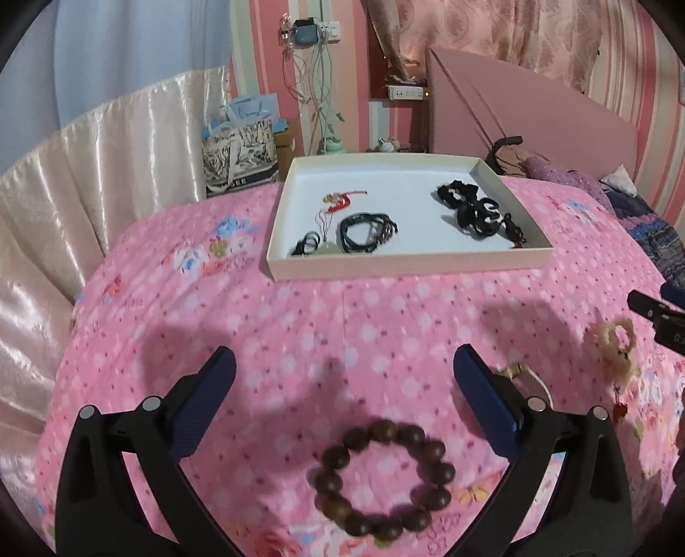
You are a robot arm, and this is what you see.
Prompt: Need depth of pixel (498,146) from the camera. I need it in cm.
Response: 94 cm

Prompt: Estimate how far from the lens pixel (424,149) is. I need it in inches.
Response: 41 in

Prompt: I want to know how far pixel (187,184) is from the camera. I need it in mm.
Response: 506 mm

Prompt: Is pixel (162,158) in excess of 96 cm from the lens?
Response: no

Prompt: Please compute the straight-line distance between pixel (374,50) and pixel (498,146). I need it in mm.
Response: 676 mm

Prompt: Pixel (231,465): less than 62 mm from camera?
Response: no

